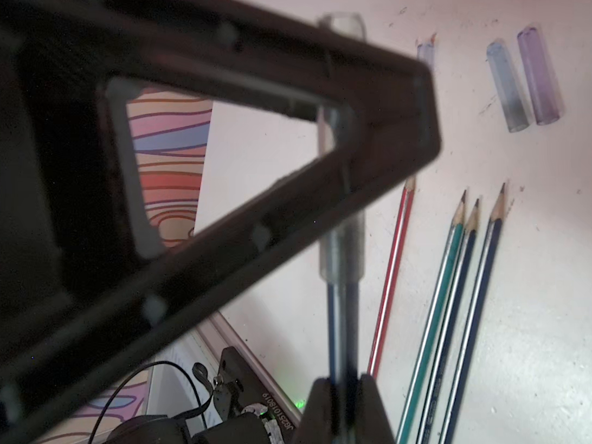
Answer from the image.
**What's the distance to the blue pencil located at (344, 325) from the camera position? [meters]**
approximately 0.084 meters

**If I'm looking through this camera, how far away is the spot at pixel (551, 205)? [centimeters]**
approximately 16.8 centimeters

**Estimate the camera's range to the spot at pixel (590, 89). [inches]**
approximately 6.0 inches

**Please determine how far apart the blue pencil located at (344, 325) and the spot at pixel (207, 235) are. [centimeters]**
approximately 3.8 centimeters

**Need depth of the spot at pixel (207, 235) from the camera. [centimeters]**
approximately 6.4 centimeters

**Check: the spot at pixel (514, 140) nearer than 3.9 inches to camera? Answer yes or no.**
no

